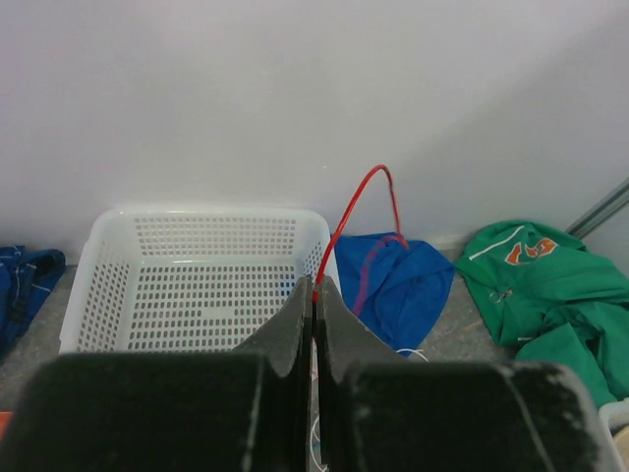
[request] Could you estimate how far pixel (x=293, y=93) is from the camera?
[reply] 454 millimetres from the camera.
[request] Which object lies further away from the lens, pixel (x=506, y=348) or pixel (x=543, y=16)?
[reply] Pixel (x=506, y=348) is the farther one.
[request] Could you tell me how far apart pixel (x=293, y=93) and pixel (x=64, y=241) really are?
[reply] ~451 millimetres
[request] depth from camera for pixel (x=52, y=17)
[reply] Estimated at 348 millimetres.
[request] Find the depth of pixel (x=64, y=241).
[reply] Approximately 617 millimetres.
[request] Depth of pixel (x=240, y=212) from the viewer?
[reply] I'd say 605 millimetres.
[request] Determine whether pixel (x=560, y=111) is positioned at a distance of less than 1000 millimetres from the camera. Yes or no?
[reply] yes
